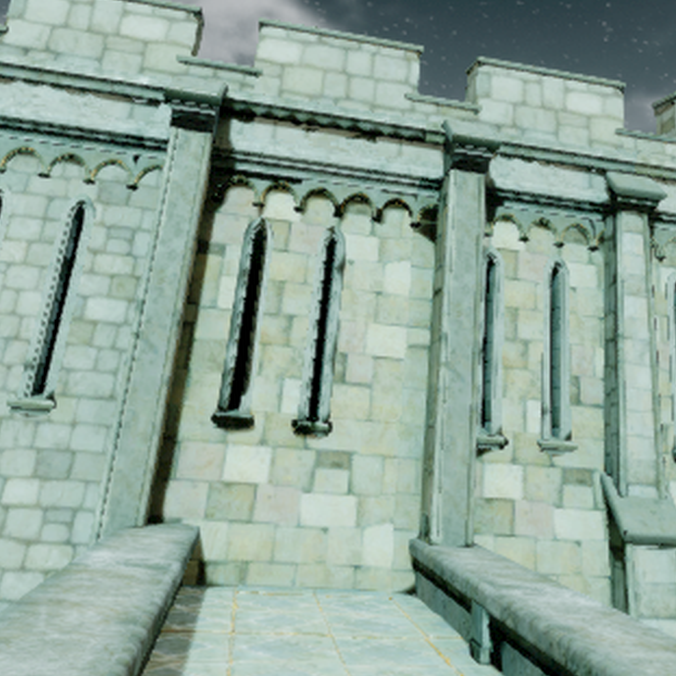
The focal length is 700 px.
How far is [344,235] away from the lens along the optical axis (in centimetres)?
935

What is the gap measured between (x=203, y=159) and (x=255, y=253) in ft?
12.7

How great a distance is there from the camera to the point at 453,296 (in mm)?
8823

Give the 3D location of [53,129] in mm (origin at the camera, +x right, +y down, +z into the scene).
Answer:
(-3594, -2698, 8884)

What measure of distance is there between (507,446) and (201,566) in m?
3.92

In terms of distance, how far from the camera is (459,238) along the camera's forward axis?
29.3 ft

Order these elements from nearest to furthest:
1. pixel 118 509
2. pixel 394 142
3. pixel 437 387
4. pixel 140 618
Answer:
pixel 140 618
pixel 118 509
pixel 437 387
pixel 394 142

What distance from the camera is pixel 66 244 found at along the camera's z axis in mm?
8942

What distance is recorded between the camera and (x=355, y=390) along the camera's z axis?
9.13m

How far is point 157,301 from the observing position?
8.41 m

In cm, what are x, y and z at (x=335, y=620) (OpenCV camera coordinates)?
(3, 260, 732)

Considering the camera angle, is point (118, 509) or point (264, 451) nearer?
point (118, 509)

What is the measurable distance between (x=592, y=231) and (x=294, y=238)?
169 inches

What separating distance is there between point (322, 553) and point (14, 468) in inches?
141

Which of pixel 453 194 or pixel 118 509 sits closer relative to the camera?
pixel 118 509

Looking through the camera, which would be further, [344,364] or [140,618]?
[344,364]

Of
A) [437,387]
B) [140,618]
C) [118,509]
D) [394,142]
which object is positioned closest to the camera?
[140,618]

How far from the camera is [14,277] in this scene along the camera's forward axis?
28.8ft

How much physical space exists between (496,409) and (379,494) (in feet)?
6.03

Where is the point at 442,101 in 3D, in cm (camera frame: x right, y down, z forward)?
(150, -342, 947)

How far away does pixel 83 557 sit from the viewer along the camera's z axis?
20.4 ft

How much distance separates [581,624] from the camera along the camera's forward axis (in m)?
4.93

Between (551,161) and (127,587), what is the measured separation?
295 inches
